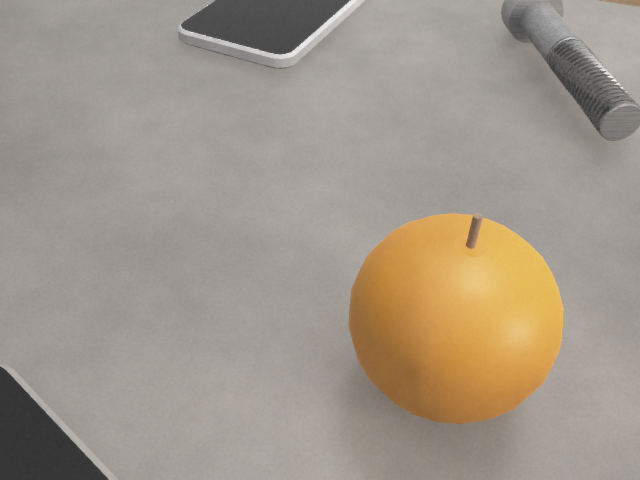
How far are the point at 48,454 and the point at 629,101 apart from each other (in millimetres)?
267

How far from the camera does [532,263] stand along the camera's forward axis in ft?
0.59

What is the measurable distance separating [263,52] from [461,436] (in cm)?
23.1

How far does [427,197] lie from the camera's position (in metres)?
0.28

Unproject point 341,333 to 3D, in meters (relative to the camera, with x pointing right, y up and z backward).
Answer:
(0.007, -0.031, -0.228)

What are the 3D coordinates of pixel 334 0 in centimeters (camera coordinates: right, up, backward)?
(0.9, 14.3, -40.8)

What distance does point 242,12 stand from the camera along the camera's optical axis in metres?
0.39

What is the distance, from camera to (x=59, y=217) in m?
0.27

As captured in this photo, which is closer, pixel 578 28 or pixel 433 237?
pixel 433 237

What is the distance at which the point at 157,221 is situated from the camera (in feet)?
0.87

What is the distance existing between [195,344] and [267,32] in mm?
211

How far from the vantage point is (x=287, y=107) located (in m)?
0.33

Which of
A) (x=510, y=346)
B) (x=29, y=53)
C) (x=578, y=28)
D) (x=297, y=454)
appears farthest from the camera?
(x=578, y=28)

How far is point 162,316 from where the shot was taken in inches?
9.06

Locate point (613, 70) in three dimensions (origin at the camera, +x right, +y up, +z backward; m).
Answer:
(0.160, 0.092, -0.373)

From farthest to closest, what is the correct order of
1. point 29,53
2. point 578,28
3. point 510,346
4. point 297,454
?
point 578,28, point 29,53, point 297,454, point 510,346

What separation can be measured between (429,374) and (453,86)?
21.7cm

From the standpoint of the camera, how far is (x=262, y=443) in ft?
0.64

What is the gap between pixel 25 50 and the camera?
0.36 metres

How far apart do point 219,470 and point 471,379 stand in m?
0.07

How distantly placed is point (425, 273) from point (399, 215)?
0.332ft

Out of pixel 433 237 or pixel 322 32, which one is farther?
pixel 322 32

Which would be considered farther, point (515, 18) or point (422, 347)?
point (515, 18)
